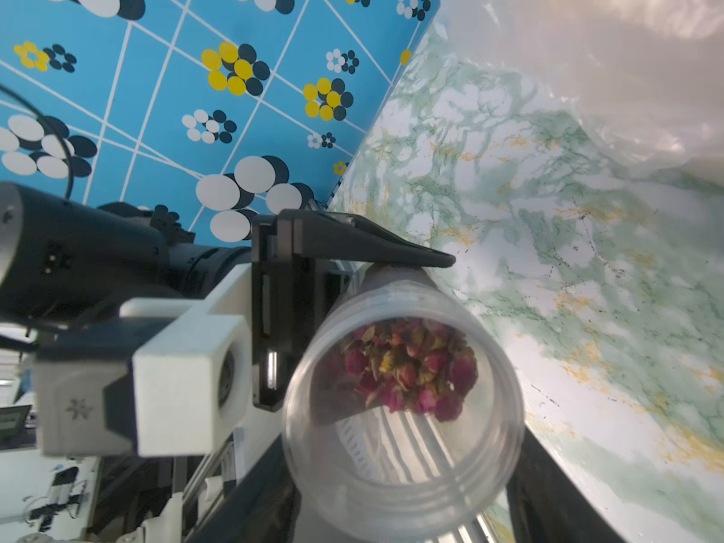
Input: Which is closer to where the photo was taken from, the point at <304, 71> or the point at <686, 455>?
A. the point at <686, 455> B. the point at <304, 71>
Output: A.
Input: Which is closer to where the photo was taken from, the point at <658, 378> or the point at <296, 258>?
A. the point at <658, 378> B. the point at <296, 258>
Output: B.
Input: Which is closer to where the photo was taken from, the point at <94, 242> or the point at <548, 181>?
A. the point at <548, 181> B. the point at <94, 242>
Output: B.
